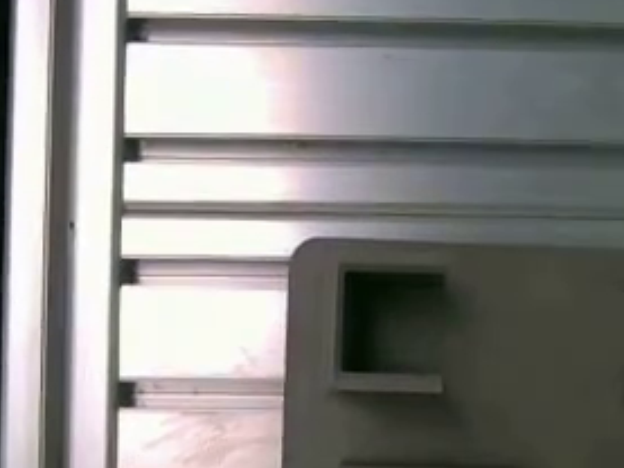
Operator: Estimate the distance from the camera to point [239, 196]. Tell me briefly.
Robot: 30.0 centimeters from the camera.
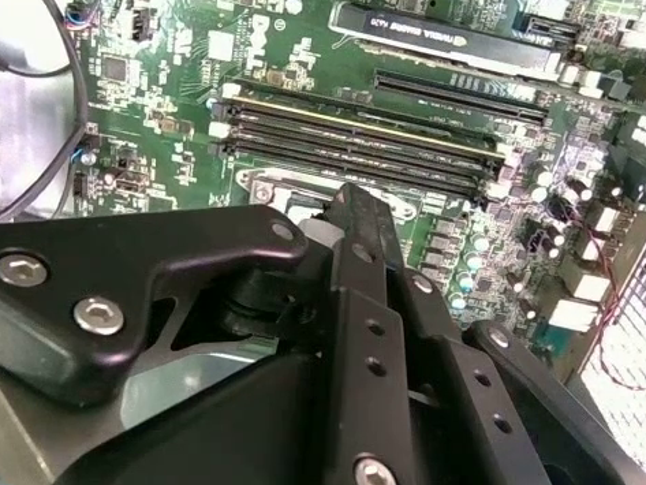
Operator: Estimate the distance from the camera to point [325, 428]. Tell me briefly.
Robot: 7.0 centimeters from the camera.
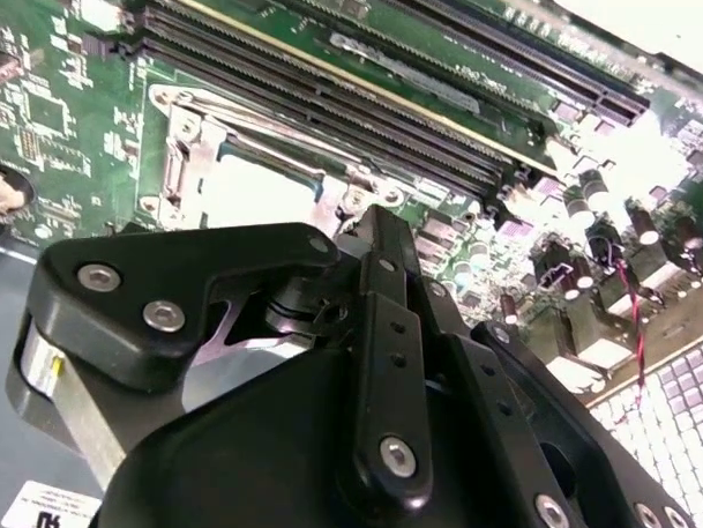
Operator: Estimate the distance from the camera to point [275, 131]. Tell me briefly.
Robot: 16.9 centimeters from the camera.
